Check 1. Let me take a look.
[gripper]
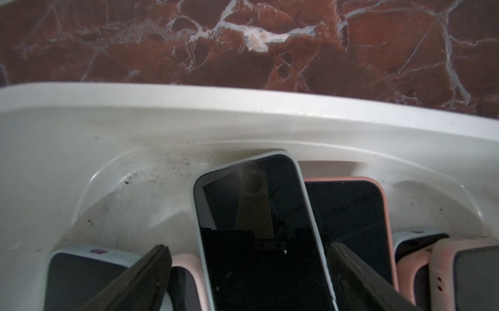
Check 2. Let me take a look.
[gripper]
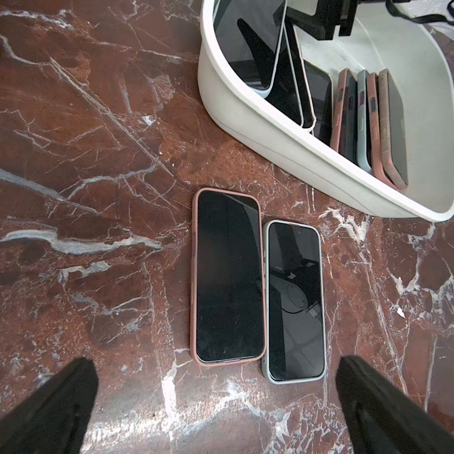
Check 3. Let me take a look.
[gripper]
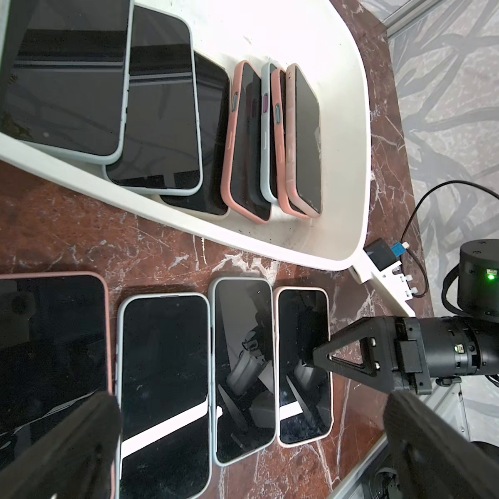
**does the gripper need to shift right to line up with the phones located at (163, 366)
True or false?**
false

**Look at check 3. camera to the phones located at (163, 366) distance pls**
roughly 21.6 cm

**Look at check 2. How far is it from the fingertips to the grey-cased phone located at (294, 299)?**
roughly 18.8 cm

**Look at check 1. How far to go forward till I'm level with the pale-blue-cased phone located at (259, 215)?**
roughly 2.1 cm

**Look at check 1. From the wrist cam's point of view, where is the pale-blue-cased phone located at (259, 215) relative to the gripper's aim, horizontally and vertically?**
right: 0.7 cm and up: 0.5 cm

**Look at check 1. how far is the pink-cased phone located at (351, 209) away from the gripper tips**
roughly 7.4 cm

